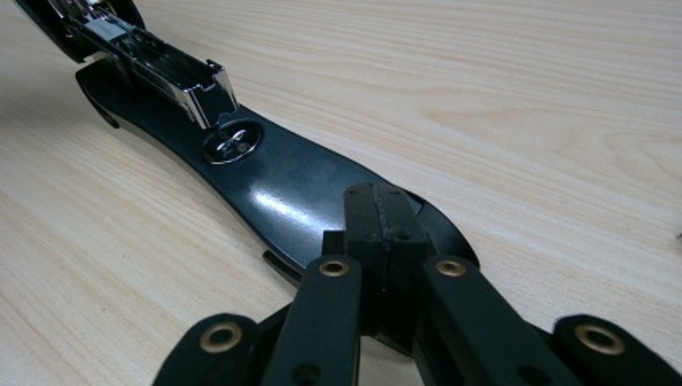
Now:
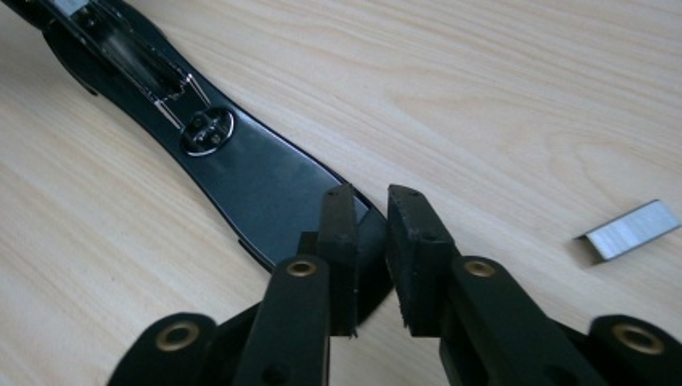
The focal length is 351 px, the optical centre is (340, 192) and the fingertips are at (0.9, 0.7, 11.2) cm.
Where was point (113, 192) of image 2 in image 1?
[120, 214]
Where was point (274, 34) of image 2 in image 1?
[300, 71]
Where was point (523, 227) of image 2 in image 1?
[607, 227]
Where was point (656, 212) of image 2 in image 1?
out of view
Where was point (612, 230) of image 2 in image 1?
out of view
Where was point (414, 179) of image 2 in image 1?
[463, 184]
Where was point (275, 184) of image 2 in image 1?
[309, 186]
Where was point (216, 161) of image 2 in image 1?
[241, 168]
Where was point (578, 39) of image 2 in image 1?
[607, 58]
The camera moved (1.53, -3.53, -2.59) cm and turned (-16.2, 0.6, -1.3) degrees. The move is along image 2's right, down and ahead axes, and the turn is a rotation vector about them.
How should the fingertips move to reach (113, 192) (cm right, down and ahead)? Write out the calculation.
In image 1: (120, 214)
Lens distortion: small
Without the rotation = (120, 214) rotated by (16.2, -0.6, 1.3) degrees = (110, 108)
Shift in y = 108 - 192 = -84 px
Pixels from centre = 108 - 192 = -84 px
Depth = (focal length * move down - pixels from centre * move ahead) / shift = (351 * (-3.53) - (-84) * (-2.59)) / (-84) = (-1239.03 - 217.56) / (-84) = -1456.59 / (-84) = 17.3 cm
Right of the camera = (x - centre x) * depth / focal length = (113 - 340) * 17.3 / 351 = -11.2 cm
Down from the camera = (y - centre y) * depth / focal length = (192 - 192) * 17.3 / 351 = 0.0 cm
From the fingertips = (right, down, depth) - fingertips = (-11.2, 0.0, 17.3) - (0.9, 0.7, 11.2) = (-12.1, -0.7, 6.1) cm
Between the fingers? no
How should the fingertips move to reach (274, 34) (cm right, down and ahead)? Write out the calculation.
In image 1: (300, 71)
Lens distortion: small
Without the rotation = (300, 71) rotated by (16.2, -0.6, 1.3) degrees = (294, -57)
Shift in y = -57 - 34 = -91 px
Pixels from centre = -57 - 192 = -249 px
Depth = (focal length * move down - pixels from centre * move ahead) / shift = (351 * (-3.53) - (-249) * (-2.59)) / (-91) = (-1239.03 - 644.91) / (-91) = -1883.94 / (-91) = 20.7 cm
Right of the camera = (x - centre x) * depth / focal length = (274 - 340) * 20.7 / 351 = -3.9 cm
Down from the camera = (y - centre y) * depth / focal length = (34 - 192) * 20.7 / 351 = -9.3 cm
From the fingertips = (right, down, depth) - fingertips = (-3.9, -9.3, 20.7) - (0.9, 0.7, 11.2) = (-4.8, -10.0, 9.5) cm
Between the fingers? no
